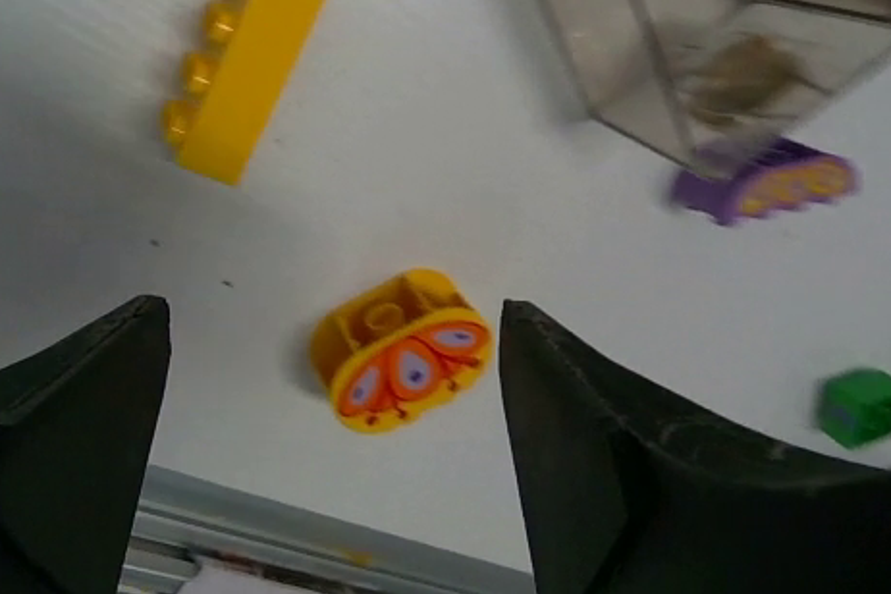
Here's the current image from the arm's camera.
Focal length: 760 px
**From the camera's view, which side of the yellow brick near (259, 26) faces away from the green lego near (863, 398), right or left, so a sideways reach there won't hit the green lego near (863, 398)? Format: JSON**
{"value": "left"}

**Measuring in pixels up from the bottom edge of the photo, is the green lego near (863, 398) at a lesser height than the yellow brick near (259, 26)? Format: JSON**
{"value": "yes"}

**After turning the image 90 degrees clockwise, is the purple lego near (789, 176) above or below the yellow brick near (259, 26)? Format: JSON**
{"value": "below"}

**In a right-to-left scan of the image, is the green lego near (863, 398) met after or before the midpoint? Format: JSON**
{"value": "before"}

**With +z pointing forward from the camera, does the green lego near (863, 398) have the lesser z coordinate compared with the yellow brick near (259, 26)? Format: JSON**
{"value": "no"}

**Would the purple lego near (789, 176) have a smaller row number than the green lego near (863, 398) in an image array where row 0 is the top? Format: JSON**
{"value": "yes"}

